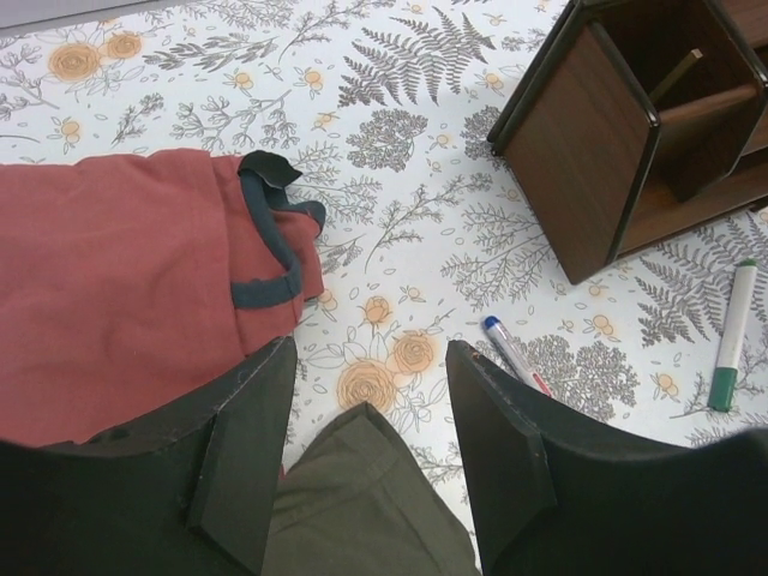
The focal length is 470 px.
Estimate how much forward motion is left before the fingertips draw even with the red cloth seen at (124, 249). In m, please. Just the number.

0.125

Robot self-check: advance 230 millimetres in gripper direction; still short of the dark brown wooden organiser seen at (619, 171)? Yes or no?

No

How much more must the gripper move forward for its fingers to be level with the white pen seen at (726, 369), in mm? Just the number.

89

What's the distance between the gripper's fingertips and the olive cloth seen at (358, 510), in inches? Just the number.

6.2

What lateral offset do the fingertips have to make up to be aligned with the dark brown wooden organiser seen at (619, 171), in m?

0.142 to the right

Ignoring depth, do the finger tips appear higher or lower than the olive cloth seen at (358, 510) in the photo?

Higher

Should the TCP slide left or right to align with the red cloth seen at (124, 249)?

left

